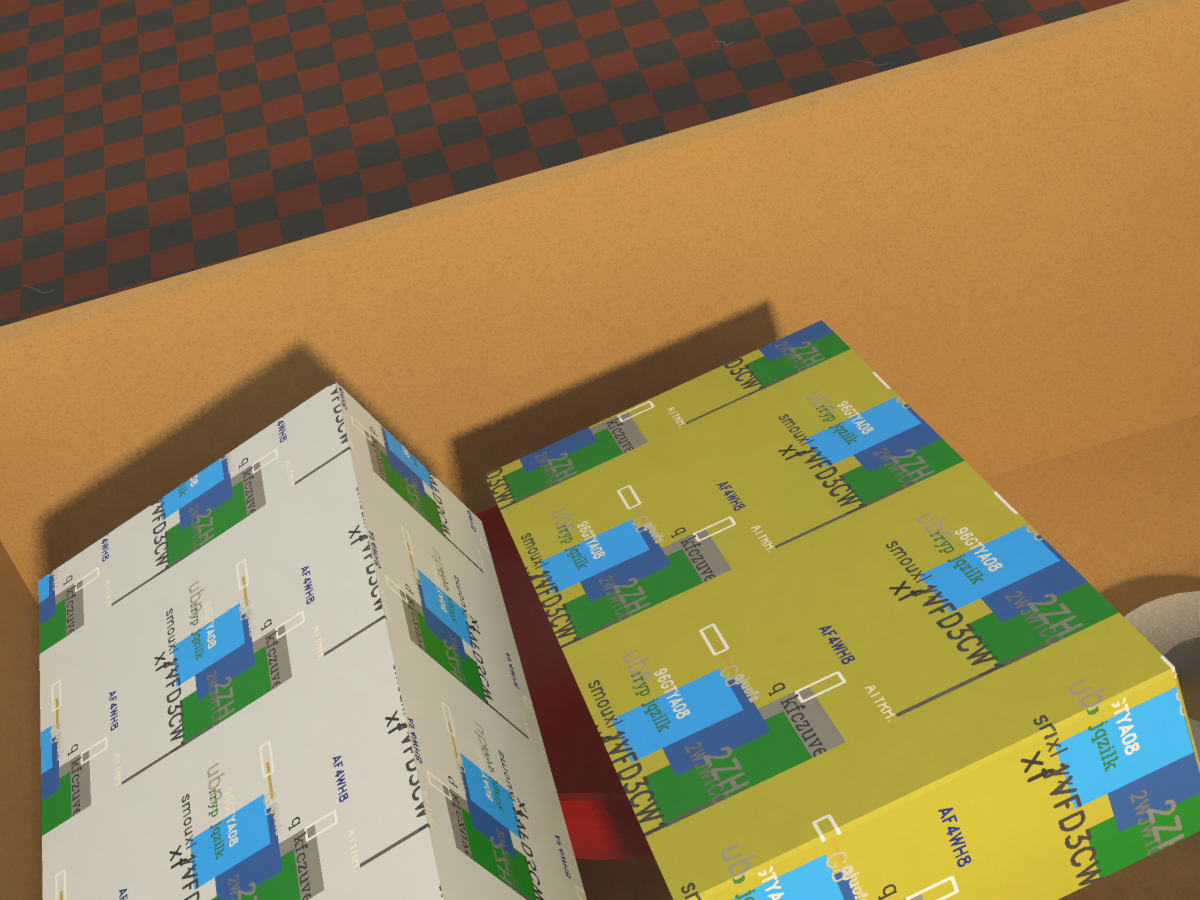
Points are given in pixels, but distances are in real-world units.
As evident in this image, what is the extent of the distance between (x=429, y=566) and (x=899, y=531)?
105 mm

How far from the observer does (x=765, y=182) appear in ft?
1.707

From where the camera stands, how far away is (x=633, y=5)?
88.8 centimetres

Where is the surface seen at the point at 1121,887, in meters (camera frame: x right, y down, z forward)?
(0.144, 0.121, 0.508)

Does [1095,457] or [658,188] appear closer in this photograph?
[658,188]

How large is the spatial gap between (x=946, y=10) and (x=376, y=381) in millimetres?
418

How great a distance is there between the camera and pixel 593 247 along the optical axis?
0.521 m

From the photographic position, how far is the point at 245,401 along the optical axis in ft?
1.731

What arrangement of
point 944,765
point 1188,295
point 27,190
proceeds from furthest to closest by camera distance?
point 27,190 > point 1188,295 > point 944,765

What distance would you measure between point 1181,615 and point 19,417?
34.2 cm

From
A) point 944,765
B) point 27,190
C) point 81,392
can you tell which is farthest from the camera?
point 27,190

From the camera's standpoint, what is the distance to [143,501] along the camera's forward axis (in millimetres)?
543

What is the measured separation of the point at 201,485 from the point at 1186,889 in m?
0.288

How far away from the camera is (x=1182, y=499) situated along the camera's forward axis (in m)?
0.604

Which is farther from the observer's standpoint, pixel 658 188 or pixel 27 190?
pixel 27 190

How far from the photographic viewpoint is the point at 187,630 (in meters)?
0.404

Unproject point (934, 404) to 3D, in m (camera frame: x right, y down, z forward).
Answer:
(0.109, -0.015, 0.596)

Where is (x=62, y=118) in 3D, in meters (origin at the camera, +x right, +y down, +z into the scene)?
(-0.265, -0.163, 0.904)

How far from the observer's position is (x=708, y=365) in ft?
1.840

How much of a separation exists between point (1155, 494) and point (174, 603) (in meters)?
0.341

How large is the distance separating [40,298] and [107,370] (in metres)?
0.313

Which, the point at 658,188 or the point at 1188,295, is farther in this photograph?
the point at 1188,295

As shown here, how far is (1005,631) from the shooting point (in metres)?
0.354
